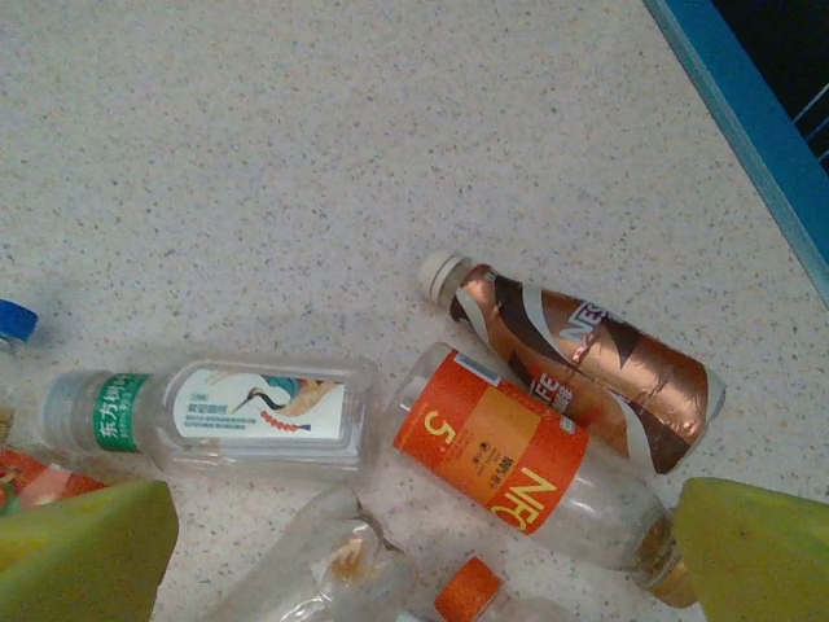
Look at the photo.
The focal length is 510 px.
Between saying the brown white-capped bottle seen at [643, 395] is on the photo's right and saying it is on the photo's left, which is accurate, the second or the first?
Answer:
the first
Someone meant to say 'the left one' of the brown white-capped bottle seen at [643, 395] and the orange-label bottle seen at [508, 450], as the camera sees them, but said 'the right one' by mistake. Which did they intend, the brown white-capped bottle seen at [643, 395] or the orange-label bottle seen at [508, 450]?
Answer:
the orange-label bottle
